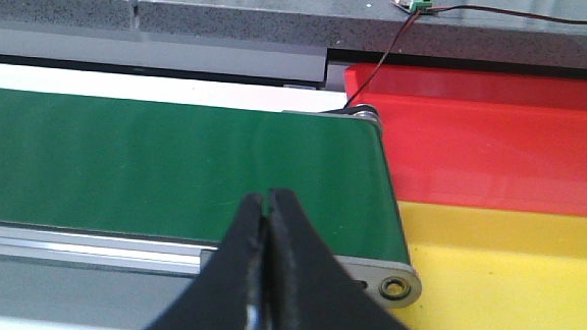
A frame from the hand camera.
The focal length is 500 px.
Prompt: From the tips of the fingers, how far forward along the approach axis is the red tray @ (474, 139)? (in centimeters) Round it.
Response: 37 centimeters

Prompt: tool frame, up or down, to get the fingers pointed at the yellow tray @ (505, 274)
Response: down

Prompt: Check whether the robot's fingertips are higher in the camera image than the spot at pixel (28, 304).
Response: yes

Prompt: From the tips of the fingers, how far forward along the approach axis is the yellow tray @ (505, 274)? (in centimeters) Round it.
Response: 18 centimeters

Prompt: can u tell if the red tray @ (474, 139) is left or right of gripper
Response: right

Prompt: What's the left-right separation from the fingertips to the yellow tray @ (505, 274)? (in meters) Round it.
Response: 0.16 meters to the right

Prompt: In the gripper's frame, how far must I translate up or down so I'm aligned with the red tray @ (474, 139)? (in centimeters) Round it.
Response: 15 centimeters down

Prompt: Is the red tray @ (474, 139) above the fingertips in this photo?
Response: yes

